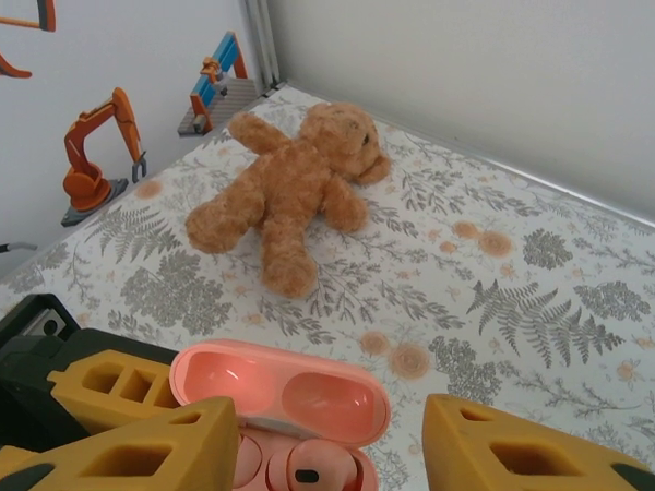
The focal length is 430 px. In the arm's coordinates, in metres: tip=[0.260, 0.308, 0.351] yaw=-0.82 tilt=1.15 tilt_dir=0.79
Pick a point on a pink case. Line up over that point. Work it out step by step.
Pink case: at (294, 397)
Where the gripper would land: (338, 446)
Gap right in the picture ≈ -0.011 m
Gap up in the picture ≈ 0.013 m
Picture right, in the arm's axes = (cos(yaw), sin(yaw)) = (cos(-0.82), sin(-0.82)) = (0.682, -0.731)
Picture up, in the arm's axes = (-sin(yaw), cos(yaw)) = (0.731, 0.682)
Move = gap right × picture right + gap up × picture up = -0.011 × (0.682, -0.731) + 0.013 × (0.731, 0.682) = (0.002, 0.017) m
New position = tip + move = (0.260, 0.308) + (0.002, 0.017) = (0.262, 0.325) m
Length of the move = √(0.002² + 0.017²) = 0.017 m
Lined up already (within 0.02 m)? 0.017 < 0.02, so yes
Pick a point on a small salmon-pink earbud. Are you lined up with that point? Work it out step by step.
Small salmon-pink earbud: at (316, 474)
Where the gripper would land: (338, 446)
Gap right in the picture ≈ -0.005 m
Gap up in the picture ≈ -0.006 m
Picture right, in the arm's axes = (cos(yaw), sin(yaw)) = (cos(-0.82), sin(-0.82)) = (0.682, -0.731)
Picture up, in the arm's axes = (-sin(yaw), cos(yaw)) = (0.731, 0.682)
Move = gap right × picture right + gap up × picture up = -0.005 × (0.682, -0.731) + (-0.006) × (0.731, 0.682) = (-0.008, 0.000) m
New position = tip + move = (0.260, 0.308) + (-0.008, 0.000) = (0.252, 0.308) m
Length of the move = √((-0.008)² + 0.000²) = 0.008 m
Lined up (within 0.02 m)? 0.008 < 0.02, so yes
